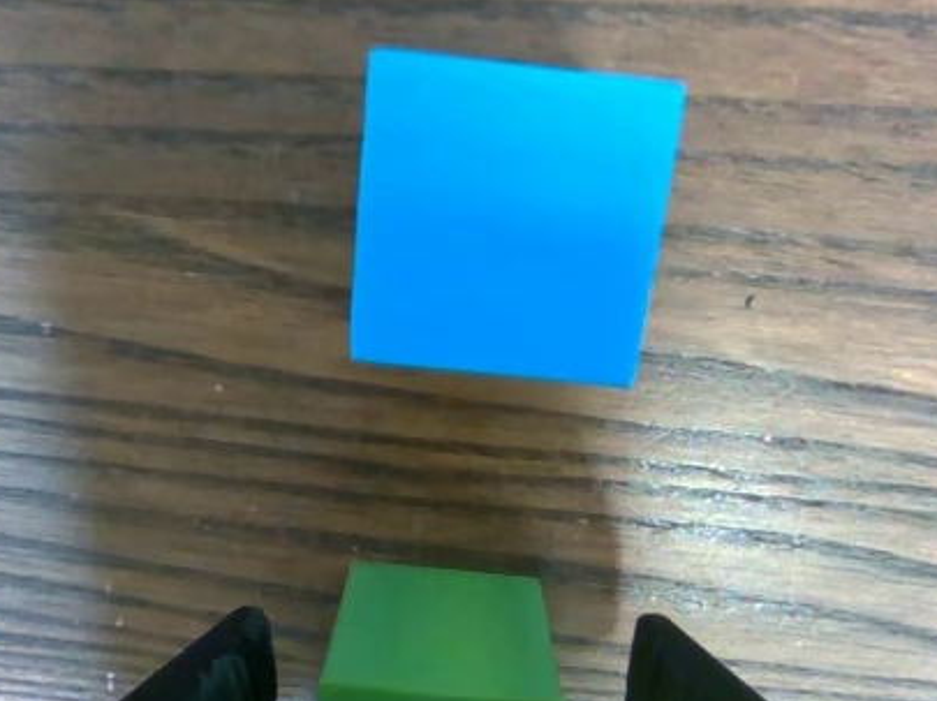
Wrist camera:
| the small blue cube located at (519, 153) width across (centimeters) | 2.5 |
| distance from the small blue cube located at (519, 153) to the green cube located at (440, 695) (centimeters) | 5.3 |
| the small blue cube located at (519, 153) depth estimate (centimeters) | 6.2 |
